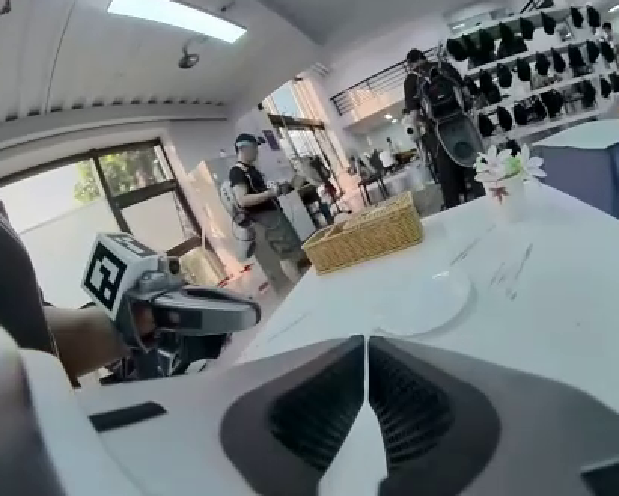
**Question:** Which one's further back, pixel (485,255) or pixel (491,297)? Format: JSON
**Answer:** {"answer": "pixel (485,255)"}

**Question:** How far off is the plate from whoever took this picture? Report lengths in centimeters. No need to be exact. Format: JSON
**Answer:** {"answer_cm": 30}

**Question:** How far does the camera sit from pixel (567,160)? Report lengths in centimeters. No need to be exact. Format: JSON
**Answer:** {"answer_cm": 68}

